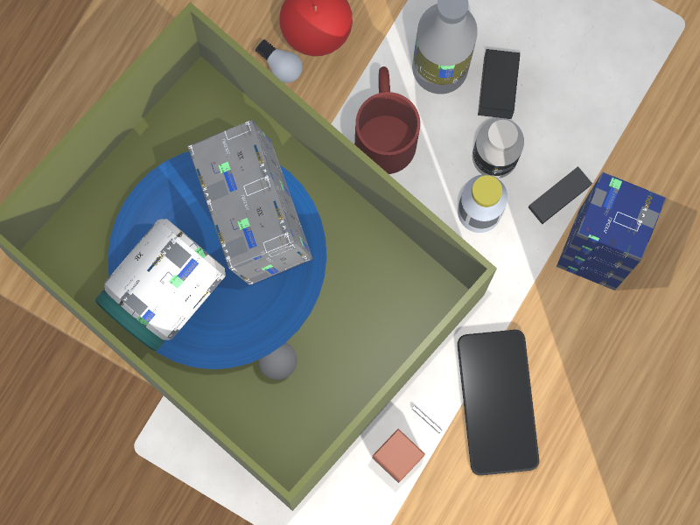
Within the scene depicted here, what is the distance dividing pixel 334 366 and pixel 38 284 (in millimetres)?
320

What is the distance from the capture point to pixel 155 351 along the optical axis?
2.169 metres

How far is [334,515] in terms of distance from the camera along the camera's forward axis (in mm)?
2146

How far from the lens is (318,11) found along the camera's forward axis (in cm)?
216.2

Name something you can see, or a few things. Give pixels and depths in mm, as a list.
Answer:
- phone [498,402]: 2159 mm
- box [611,231]: 2002 mm

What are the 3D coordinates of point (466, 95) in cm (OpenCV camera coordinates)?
(12.4, -17.7, 222.1)

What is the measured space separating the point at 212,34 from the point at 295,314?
297mm

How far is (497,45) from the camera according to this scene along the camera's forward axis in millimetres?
2231

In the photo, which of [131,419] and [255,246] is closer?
[255,246]

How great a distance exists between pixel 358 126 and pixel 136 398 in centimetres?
104.4

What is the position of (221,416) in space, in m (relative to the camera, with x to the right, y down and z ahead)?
(-0.132, 0.159, 2.159)

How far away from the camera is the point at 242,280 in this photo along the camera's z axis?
2.162 meters

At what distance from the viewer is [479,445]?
7.057ft

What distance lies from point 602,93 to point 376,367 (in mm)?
379

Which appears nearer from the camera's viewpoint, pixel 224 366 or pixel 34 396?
pixel 224 366

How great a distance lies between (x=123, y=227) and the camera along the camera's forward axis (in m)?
2.177

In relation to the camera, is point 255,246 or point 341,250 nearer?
point 255,246

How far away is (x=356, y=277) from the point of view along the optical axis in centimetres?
218.4
